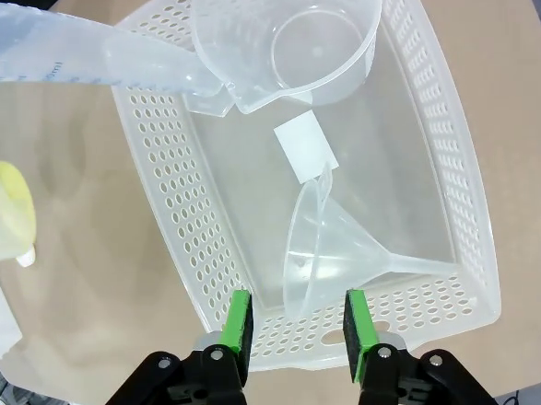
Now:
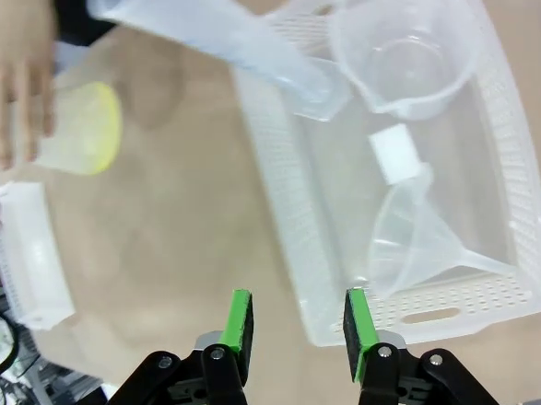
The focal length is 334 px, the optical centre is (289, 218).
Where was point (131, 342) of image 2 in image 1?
[76, 363]
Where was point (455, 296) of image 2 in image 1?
[388, 305]
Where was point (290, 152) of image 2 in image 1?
[184, 157]
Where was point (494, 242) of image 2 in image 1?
[431, 239]
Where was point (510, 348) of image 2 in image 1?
[461, 350]
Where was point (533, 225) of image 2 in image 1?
[473, 224]
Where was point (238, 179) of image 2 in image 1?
[141, 191]
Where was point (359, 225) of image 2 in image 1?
[272, 232]
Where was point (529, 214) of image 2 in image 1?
[468, 210]
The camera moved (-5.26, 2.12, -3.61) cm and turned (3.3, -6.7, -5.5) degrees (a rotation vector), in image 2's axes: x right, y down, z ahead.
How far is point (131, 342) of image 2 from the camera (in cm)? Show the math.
In image 1: (76, 363)
Lens distortion: too large to triangulate
Estimated depth ≈ 49.8 cm
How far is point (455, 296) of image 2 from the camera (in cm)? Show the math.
In image 1: (388, 305)
Lens distortion: too large to triangulate
Estimated depth ≈ 27.8 cm
